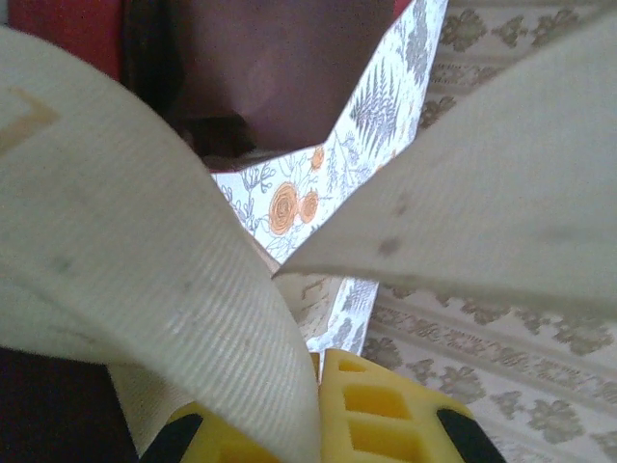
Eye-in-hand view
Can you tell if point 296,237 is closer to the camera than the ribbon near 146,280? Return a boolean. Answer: False
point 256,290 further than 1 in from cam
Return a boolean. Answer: True
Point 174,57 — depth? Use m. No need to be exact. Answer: 0.09 m from the camera.
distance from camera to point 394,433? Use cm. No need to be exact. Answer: Approximately 6 cm.
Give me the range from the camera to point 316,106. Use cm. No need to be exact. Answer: Roughly 12 cm.
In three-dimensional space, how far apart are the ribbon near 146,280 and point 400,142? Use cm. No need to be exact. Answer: About 50 cm.
